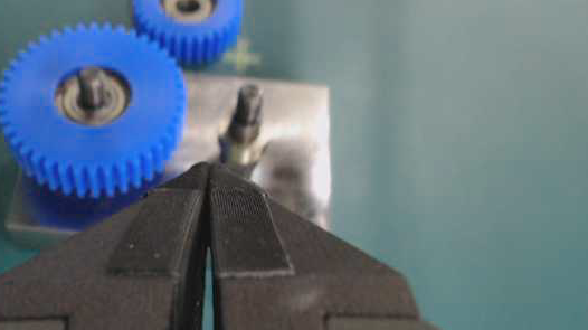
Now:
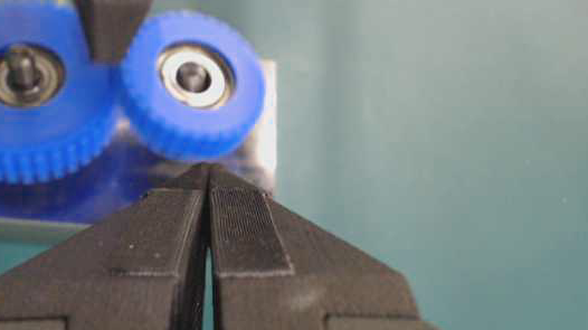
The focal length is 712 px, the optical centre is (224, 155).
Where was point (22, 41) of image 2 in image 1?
[94, 65]
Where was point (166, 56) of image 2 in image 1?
[223, 83]
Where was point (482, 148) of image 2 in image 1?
[534, 173]
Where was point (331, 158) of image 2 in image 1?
[383, 180]
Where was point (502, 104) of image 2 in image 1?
[555, 131]
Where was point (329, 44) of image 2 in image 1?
[382, 70]
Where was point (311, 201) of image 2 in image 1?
[362, 222]
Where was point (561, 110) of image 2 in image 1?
out of view
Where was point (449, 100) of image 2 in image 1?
[501, 126]
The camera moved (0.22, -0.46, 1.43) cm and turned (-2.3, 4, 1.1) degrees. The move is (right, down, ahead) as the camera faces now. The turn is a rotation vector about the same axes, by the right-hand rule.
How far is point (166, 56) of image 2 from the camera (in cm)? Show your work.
Same point in image 1: (223, 83)
Lens distortion: small
With the camera's turn undone = (223, 83) rotated by (2.3, -4, -1.1) degrees = (171, 54)
Disparity in x = 171 - 166 = 5 px, too small to triangulate
Estimated depth ≈ 29.6 cm
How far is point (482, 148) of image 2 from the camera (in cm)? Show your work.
Same point in image 1: (534, 173)
Lens distortion: small
With the camera's turn undone = (534, 173) rotated by (2.3, -4, -1.1) degrees = (477, 139)
Disparity in y = 139 - 148 = -9 px, too small to triangulate
Estimated depth ≈ 37.1 cm
